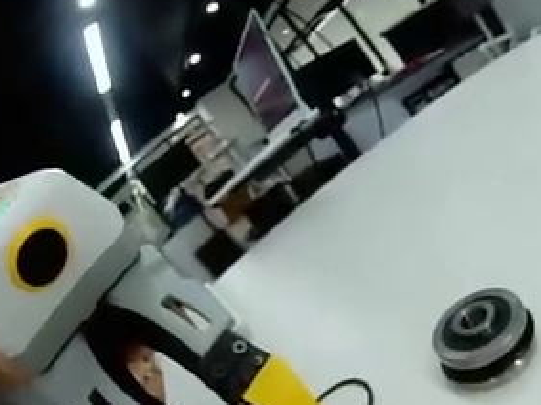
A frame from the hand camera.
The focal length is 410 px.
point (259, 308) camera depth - 0.386 metres.
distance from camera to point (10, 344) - 0.119 metres.
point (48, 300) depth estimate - 0.128 metres.
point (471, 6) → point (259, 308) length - 2.302 metres.
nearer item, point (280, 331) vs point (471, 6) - Point (280, 331).
